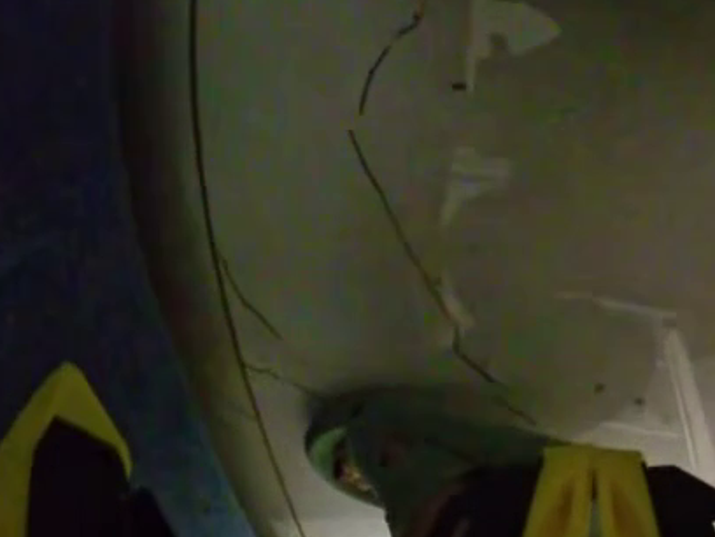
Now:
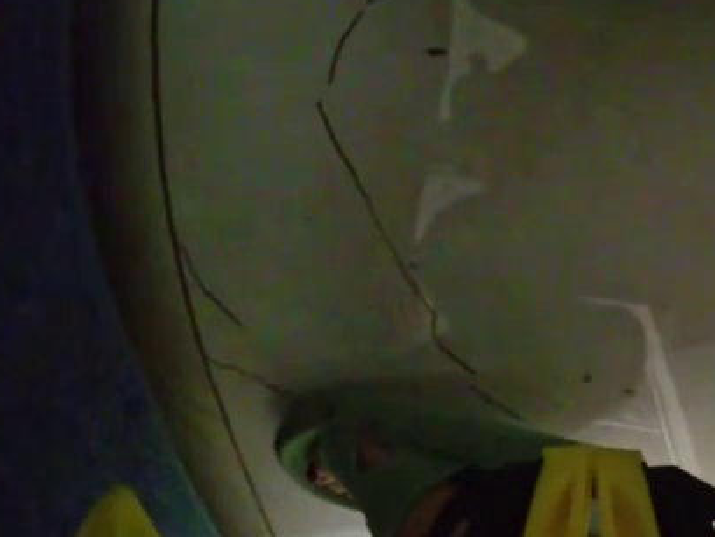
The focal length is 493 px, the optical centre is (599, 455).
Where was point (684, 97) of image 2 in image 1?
[691, 126]
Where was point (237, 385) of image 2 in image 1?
[270, 386]
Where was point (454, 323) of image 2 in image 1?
[476, 335]
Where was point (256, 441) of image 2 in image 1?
[287, 438]
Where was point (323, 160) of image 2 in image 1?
[354, 182]
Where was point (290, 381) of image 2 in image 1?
[319, 384]
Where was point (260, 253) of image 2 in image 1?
[294, 266]
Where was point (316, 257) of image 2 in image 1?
[347, 271]
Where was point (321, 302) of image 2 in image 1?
[352, 313]
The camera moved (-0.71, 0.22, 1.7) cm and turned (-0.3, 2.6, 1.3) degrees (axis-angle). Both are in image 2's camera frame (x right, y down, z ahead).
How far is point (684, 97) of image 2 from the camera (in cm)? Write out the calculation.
In image 1: (691, 126)
Lens distortion: too large to triangulate
Estimated depth ~ 18.2 cm
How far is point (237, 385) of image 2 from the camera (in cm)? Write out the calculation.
In image 1: (270, 386)
Lens distortion: too large to triangulate
Estimated depth ~ 26.7 cm
